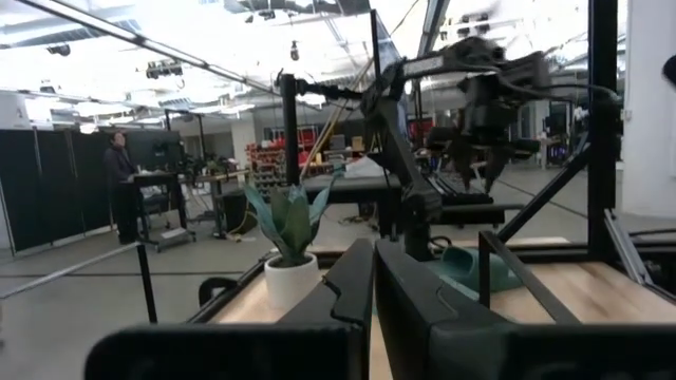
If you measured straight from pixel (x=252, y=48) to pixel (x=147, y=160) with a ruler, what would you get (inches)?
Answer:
85.7 in
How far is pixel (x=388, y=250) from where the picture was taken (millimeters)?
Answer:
93 mm
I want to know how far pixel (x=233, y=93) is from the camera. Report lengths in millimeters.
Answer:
5208 mm
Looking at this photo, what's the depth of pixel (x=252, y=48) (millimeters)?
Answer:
4972 mm
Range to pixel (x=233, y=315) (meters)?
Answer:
0.617 m
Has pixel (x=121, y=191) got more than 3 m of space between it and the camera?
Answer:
yes
